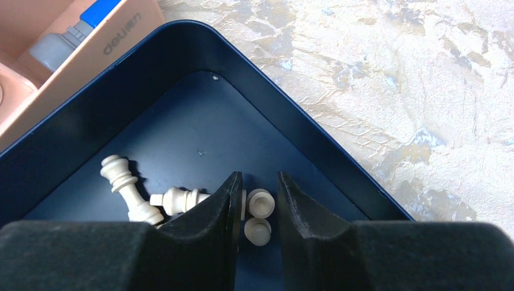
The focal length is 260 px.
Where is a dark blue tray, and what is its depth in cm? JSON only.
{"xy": [182, 109], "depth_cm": 17.2}
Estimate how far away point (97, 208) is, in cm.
15.8
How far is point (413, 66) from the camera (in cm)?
19.2
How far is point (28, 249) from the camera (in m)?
0.03
